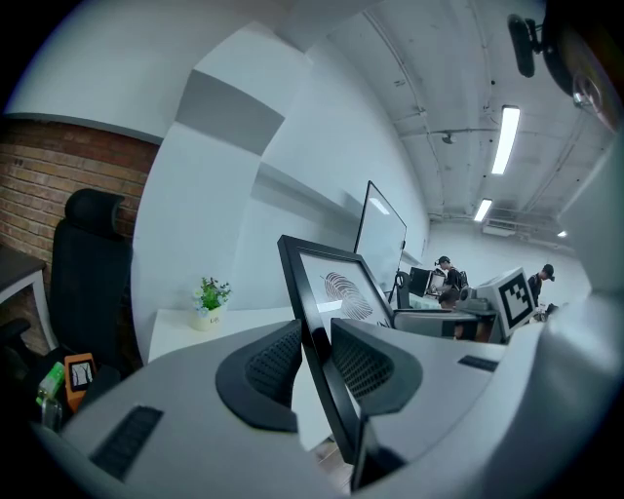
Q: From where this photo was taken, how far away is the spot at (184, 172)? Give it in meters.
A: 0.405 m
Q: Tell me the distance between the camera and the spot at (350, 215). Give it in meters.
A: 1.240 m
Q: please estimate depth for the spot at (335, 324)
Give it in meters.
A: 0.099 m
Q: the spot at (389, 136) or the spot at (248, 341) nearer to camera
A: The spot at (248, 341)
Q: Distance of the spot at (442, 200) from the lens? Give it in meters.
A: 3.133 m
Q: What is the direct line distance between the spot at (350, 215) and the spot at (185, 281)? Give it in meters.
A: 1.203 m
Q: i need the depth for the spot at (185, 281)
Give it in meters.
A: 0.462 m
